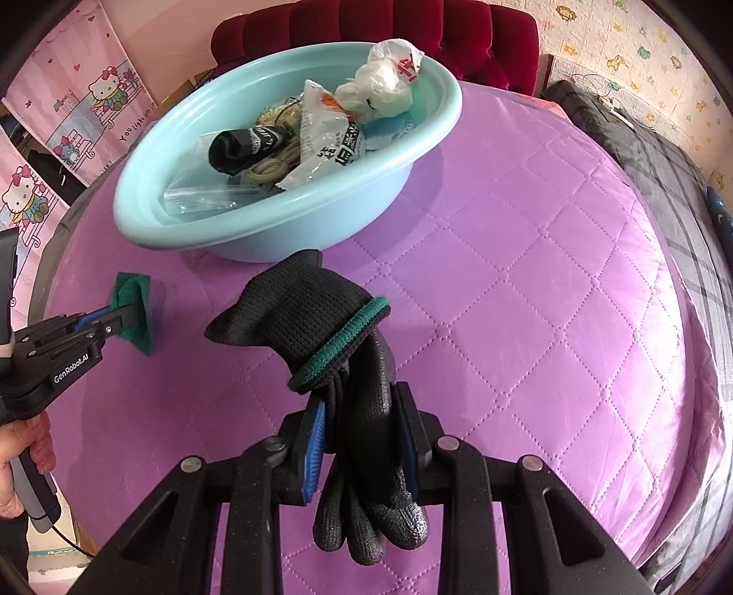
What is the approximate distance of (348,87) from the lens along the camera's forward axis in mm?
163

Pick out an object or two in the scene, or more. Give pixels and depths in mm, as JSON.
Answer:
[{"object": "dark roll", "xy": [237, 146], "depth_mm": 153}]

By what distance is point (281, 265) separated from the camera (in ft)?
0.376

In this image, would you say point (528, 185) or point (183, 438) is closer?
point (183, 438)

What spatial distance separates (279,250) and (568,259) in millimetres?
213

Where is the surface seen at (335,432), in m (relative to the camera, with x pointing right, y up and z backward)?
(-0.010, -0.046, -0.106)

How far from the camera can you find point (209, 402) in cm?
17.7

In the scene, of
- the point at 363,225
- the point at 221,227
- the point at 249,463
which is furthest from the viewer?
the point at 363,225

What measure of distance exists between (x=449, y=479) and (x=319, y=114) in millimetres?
249

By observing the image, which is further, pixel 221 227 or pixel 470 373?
pixel 470 373

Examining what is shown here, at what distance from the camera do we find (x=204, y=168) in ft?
0.586

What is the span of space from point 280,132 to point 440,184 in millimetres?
145

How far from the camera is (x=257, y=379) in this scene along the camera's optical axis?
179mm

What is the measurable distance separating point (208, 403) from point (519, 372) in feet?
0.703

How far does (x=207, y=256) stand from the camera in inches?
8.59

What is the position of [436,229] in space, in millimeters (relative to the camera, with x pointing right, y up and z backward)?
(56, 65, -198)

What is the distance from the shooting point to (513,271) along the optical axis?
6.99 inches

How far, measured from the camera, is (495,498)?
6.3cm
